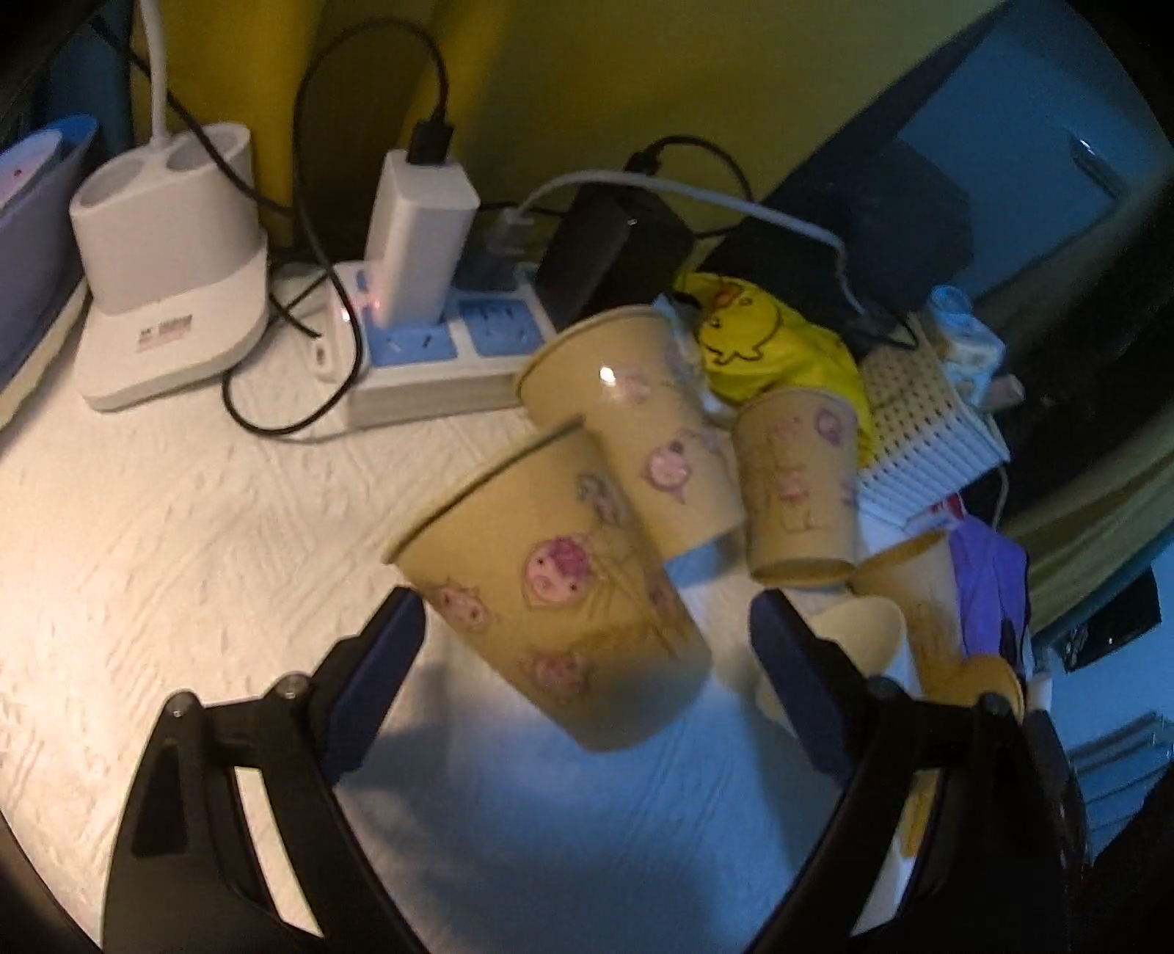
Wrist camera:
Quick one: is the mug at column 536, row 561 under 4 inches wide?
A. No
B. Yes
B

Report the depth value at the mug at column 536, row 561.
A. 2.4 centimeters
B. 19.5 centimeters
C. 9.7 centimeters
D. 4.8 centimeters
C

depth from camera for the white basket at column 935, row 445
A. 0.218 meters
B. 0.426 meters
A

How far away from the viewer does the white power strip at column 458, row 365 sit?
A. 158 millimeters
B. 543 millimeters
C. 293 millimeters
A

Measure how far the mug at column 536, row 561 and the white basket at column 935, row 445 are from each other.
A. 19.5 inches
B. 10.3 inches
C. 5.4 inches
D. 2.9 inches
B

